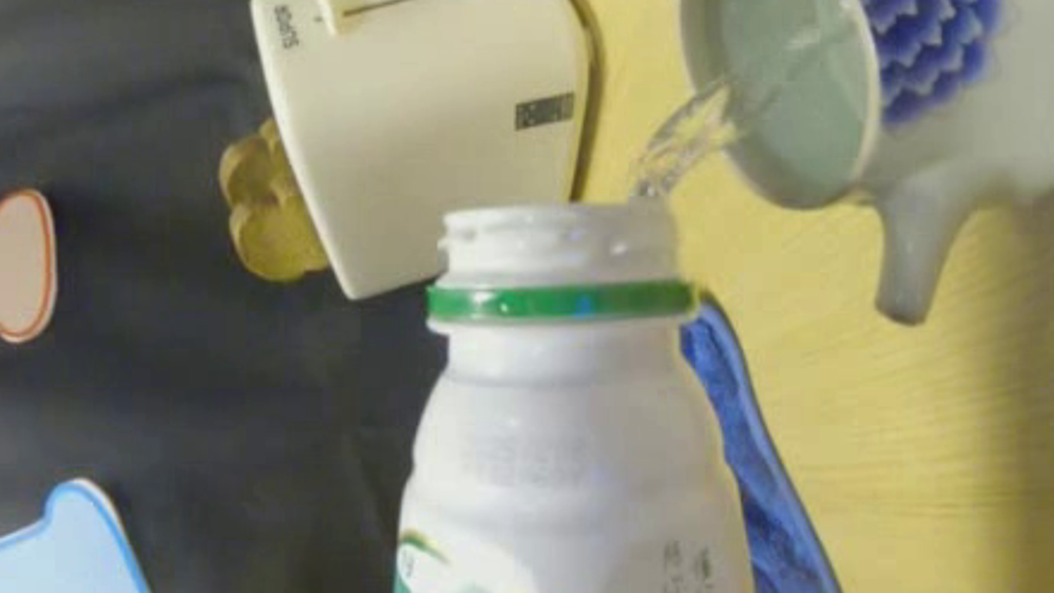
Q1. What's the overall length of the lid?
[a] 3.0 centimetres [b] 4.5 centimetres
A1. [a] 3.0 centimetres

